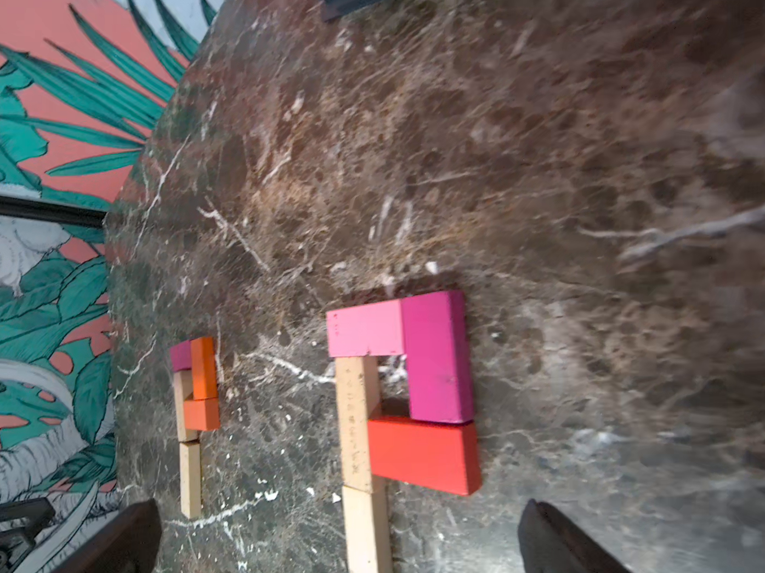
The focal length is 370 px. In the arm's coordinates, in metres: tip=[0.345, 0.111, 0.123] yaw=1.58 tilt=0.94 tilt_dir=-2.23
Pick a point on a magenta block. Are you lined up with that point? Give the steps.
Magenta block: pixel (181, 351)
Going straight down, the gripper lands at: (515, 440)
Error right in the picture ≈ -0.367 m
Error up in the picture ≈ 0.025 m
Picture right, in the arm's axes = (cos(yaw), sin(yaw)) = (cos(1.58), sin(1.58)) = (-0.009, 1.000)
Picture up, in the arm's axes = (-sin(yaw), cos(yaw)) = (-1.000, -0.009)
Move = error right * picture right + error up * picture up = -0.367 * (-0.009, 1.000) + 0.025 * (-1.000, -0.009) = (-0.022, -0.367) m
Target = tip + move = (0.345, 0.111) + (-0.022, -0.367) = (0.323, -0.256) m
Distance to move = sqrt((-0.022)^2 + (-0.367)^2) = 0.368 m
Lined up (within 0.02 m)? 0.368 >= 0.02, so no
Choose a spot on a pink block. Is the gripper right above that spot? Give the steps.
Pink block: pixel (434, 313)
Going straight down, the gripper lands at: (515, 440)
Error right in the picture ≈ -0.031 m
Error up in the picture ≈ 0.055 m
Picture right, in the arm's axes = (cos(yaw), sin(yaw)) = (cos(1.58), sin(1.58)) = (-0.009, 1.000)
Picture up, in the arm's axes = (-sin(yaw), cos(yaw)) = (-1.000, -0.009)
Move = error right * picture right + error up * picture up = -0.031 * (-0.009, 1.000) + 0.055 * (-1.000, -0.009) = (-0.055, -0.031) m
Target = tip + move = (0.345, 0.111) + (-0.055, -0.031) = (0.290, 0.080) m
Distance to move = sqrt((-0.055)^2 + (-0.031)^2) = 0.063 m
Lined up (within 0.02 m)? 0.063 >= 0.02, so no
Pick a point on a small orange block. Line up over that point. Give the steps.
Small orange block: pixel (199, 408)
Going straight down, the gripper lands at: (515, 440)
Error right in the picture ≈ -0.319 m
Error up in the picture ≈ -0.029 m (as if seen from straight overhead; perspective puts the point's pixel above the landing spot)
Picture right, in the arm's axes = (cos(yaw), sin(yaw)) = (cos(1.58), sin(1.58)) = (-0.009, 1.000)
Picture up, in the arm's axes = (-sin(yaw), cos(yaw)) = (-1.000, -0.009)
Move = error right * picture right + error up * picture up = -0.319 * (-0.009, 1.000) + (-0.029) * (-1.000, -0.009) = (0.032, -0.319) m
Target = tip + move = (0.345, 0.111) + (0.032, -0.319) = (0.377, -0.208) m
Distance to move = sqrt(0.032^2 + (-0.319)^2) = 0.321 m
Lined up already (within 0.02 m)? 0.321 >= 0.02, so no
